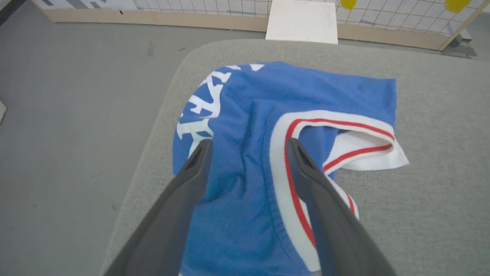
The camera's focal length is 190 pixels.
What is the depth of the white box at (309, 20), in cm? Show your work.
True span ≈ 20.4 cm
Endpoints: (269, 18), (336, 22)
Apparent span = sqrt((336 - 269)^2 + (22 - 18)^2) = 67 px
Depth = focal length * true span / apparent span = 190 * 20.4 / 67 = 57.9 cm
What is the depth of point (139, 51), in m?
0.784
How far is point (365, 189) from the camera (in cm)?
16.6
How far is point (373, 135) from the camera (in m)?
0.158
